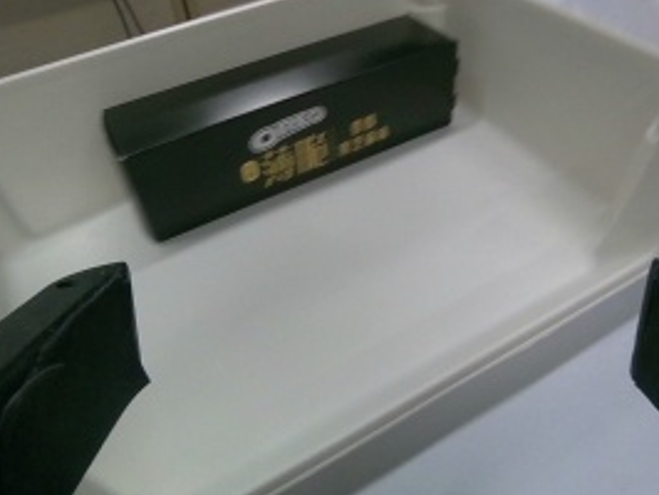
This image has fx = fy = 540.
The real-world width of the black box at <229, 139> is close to 0.069 metres.
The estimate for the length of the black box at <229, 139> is 0.182 metres.
